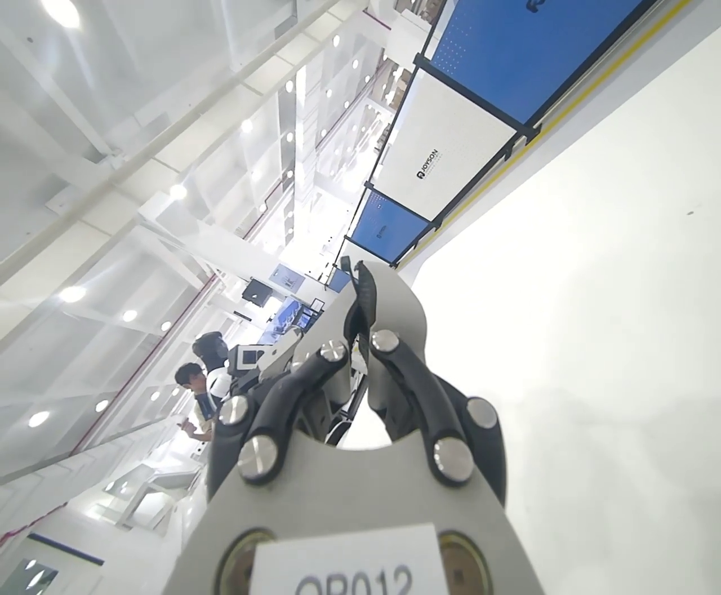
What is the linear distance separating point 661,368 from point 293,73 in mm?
5732

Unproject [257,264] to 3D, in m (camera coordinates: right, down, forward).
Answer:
(-1.776, -0.358, 4.243)

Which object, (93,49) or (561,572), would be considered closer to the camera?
(561,572)

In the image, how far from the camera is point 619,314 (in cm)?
19.2

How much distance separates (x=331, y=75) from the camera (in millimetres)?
5522

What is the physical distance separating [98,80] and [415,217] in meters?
3.87

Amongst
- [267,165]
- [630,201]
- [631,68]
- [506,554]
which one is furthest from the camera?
[267,165]

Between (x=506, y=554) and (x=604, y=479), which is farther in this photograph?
(x=604, y=479)

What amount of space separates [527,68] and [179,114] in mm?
4369

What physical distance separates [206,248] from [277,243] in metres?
2.27

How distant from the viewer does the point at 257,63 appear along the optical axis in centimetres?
408.0

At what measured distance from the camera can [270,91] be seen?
159.86 inches

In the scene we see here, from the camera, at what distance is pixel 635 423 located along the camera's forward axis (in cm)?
15.2

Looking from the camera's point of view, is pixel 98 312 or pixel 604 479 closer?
pixel 604 479

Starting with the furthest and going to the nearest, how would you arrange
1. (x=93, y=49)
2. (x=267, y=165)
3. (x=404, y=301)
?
(x=267, y=165), (x=93, y=49), (x=404, y=301)

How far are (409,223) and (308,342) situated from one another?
3.41 meters

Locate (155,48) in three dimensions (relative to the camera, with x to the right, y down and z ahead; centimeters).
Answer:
(-254.3, -288.2, 302.2)

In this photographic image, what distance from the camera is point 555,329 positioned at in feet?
0.77

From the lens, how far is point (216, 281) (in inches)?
211.53

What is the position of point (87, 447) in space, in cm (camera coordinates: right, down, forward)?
(-478.7, 278.9, 426.5)

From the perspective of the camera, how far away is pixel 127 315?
428.3 cm

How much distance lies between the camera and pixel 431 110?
2198 millimetres

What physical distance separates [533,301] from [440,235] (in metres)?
2.79
